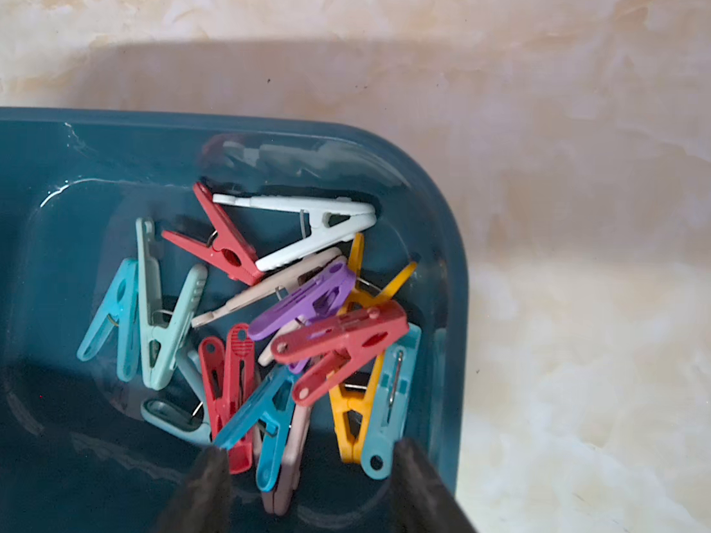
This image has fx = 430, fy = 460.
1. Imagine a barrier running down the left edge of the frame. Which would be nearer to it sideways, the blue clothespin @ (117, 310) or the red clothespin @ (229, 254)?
the blue clothespin
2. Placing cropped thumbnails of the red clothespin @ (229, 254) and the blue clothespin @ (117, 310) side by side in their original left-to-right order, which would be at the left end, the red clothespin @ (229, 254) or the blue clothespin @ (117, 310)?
the blue clothespin
